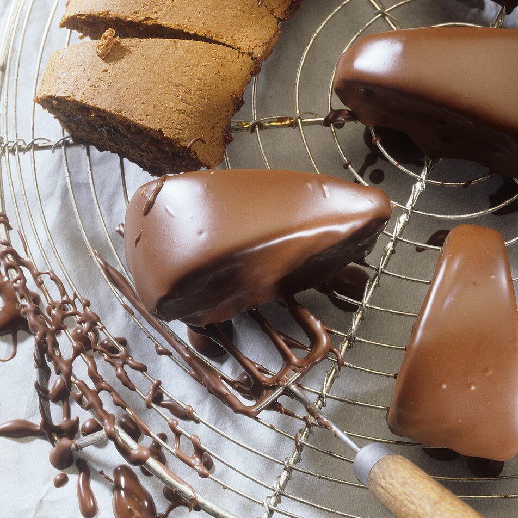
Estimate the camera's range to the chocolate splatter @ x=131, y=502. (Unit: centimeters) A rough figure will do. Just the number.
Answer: 25
